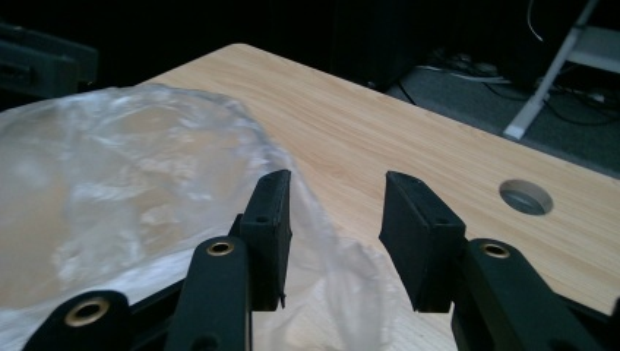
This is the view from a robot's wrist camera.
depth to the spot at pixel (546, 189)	13.0 inches
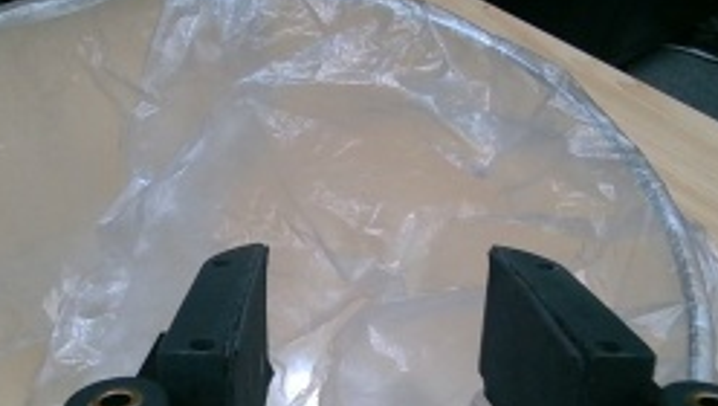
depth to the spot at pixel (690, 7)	67.1 inches
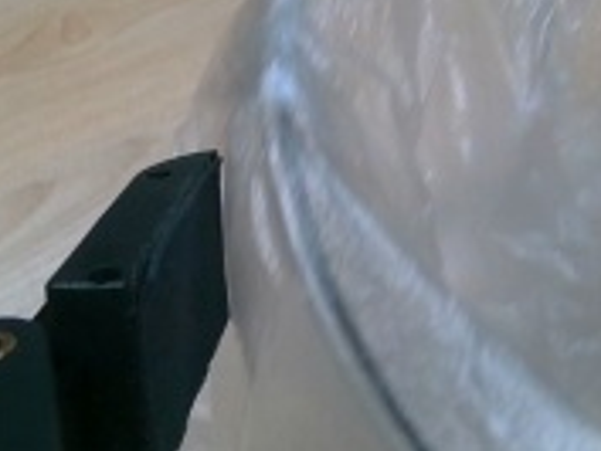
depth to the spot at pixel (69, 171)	10.1 inches
